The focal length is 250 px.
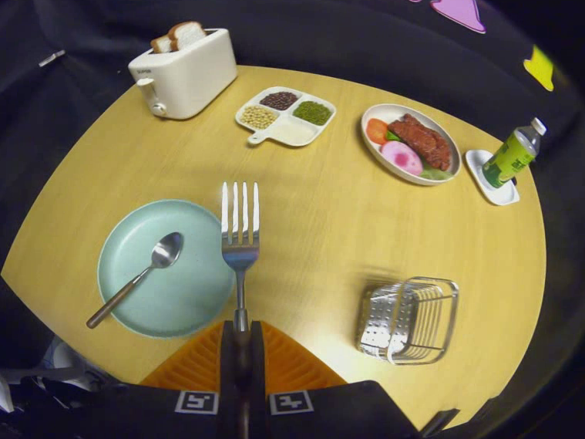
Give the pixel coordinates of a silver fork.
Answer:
[240, 229]

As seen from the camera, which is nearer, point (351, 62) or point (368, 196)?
point (368, 196)

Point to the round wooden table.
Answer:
[333, 232]

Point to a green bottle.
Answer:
(512,153)

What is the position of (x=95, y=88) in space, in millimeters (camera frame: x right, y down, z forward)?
(-670, -566, 580)

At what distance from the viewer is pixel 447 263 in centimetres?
31.9

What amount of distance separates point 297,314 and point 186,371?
225mm

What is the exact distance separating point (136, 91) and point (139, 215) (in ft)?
1.658

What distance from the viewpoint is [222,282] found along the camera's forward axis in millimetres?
297

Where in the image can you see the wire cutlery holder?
(408, 319)

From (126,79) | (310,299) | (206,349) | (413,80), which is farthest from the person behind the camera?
(126,79)

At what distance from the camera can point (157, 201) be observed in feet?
1.058

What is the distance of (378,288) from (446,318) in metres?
0.125

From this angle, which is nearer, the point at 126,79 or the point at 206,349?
the point at 206,349

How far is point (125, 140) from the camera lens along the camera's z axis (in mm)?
423

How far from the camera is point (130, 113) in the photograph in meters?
0.468

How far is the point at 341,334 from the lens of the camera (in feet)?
0.910

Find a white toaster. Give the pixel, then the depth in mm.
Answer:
(185, 74), 347 mm

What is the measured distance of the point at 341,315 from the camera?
28.9 cm

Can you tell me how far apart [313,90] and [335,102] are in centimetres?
6.9

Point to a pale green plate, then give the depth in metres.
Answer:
(191,302), 0.285 metres

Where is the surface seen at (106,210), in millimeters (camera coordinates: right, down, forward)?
(-313, -21, 347)

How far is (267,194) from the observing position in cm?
37.0
